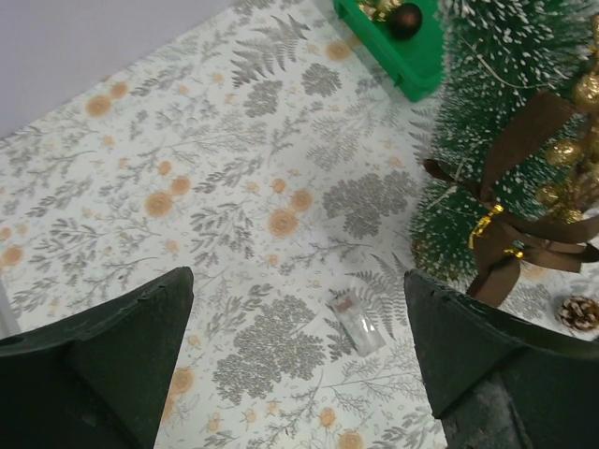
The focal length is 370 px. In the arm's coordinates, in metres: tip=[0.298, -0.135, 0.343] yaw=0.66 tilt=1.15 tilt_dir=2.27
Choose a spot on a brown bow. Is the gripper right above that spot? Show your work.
Brown bow: at (552, 243)
Where the gripper would land: (318, 315)
Offset right in the picture ≈ 0.132 m
Offset up in the picture ≈ 0.024 m
Picture right, in the arm's axes = (cos(yaw), sin(yaw)) = (cos(0.66), sin(0.66)) = (0.790, 0.613)
Picture up, in the arm's axes = (-sin(yaw), cos(yaw)) = (-0.613, 0.790)
Move = offset right × picture right + offset up × picture up = 0.132 × (0.790, 0.613) + 0.024 × (-0.613, 0.790) = (0.090, 0.100) m
Target = tip + move = (0.298, -0.135) + (0.090, 0.100) = (0.388, -0.035) m
Length of the move = √(0.090² + 0.100²) = 0.135 m
Lined up (within 0.02 m)? 0.135 ≥ 0.02, so no
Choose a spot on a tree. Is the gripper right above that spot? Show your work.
Tree: at (510, 49)
Where the gripper would land: (318, 315)
Offset right in the picture ≈ 0.098 m
Offset up in the picture ≈ 0.105 m
Picture right, in the arm's axes = (cos(yaw), sin(yaw)) = (cos(0.66), sin(0.66)) = (0.790, 0.613)
Picture up, in the arm's axes = (-sin(yaw), cos(yaw)) = (-0.613, 0.790)
Move = offset right × picture right + offset up × picture up = 0.098 × (0.790, 0.613) + 0.105 × (-0.613, 0.790) = (0.013, 0.143) m
Target = tip + move = (0.298, -0.135) + (0.013, 0.143) = (0.311, 0.008) m
Length of the move = √(0.013² + 0.143²) = 0.144 m
Lined up (within 0.02 m)? 0.144 ≥ 0.02, so no
